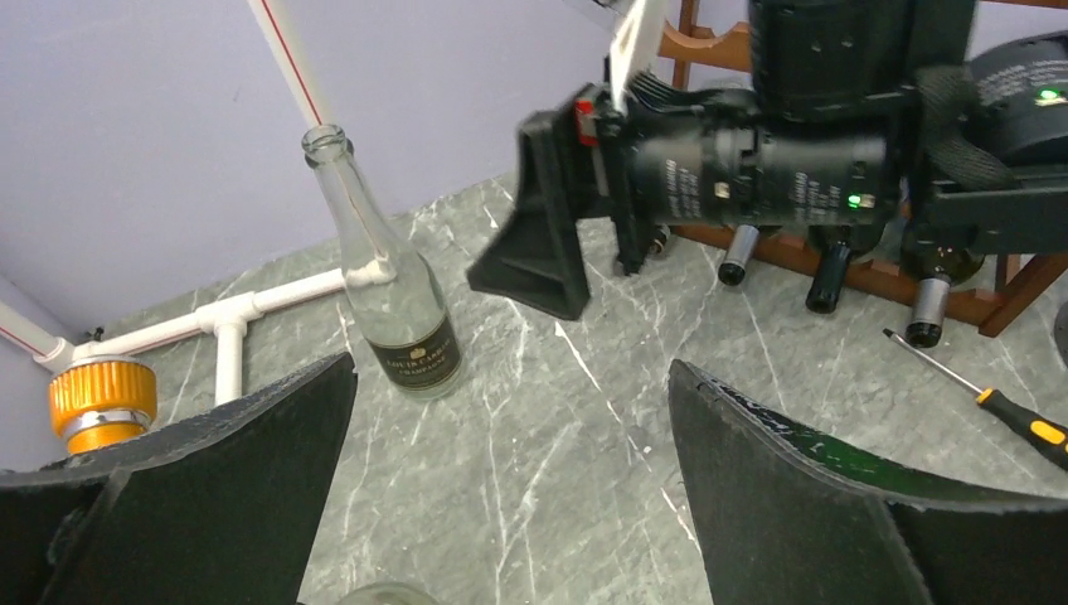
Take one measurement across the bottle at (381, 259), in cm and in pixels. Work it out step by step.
Real size ≈ 6.0 cm
Opposite edges: (344, 276), (412, 247)
Apparent size = √((412 − 344)² + (276 − 247)²) = 74 px
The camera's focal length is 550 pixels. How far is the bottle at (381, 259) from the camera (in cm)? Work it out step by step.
Depth = focal length × real size ÷ apparent size = 550 × 6.0 ÷ 74 = 44.6 cm
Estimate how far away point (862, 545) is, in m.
0.06
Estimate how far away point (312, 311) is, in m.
0.66
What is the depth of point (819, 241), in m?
0.60
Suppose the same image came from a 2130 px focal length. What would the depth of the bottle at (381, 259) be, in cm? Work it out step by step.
Depth = focal length × real size ÷ apparent size = 2130 × 6.0 ÷ 74 = 172.7 cm
